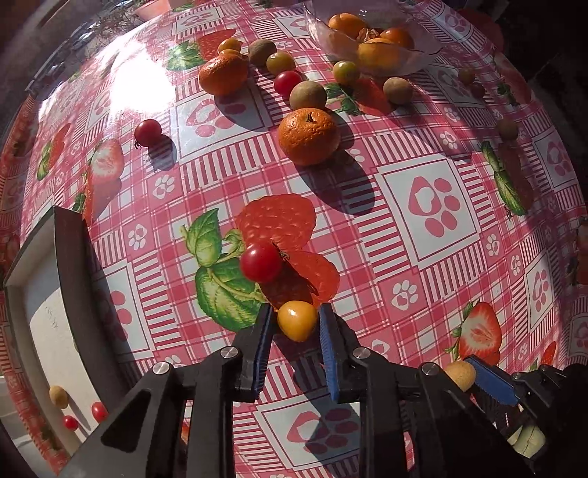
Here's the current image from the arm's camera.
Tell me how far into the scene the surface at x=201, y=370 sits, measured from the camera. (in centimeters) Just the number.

6.6

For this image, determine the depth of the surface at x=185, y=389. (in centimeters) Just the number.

6.3

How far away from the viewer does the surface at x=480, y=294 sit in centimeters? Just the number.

12.9

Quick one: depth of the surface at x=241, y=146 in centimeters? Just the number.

14.0

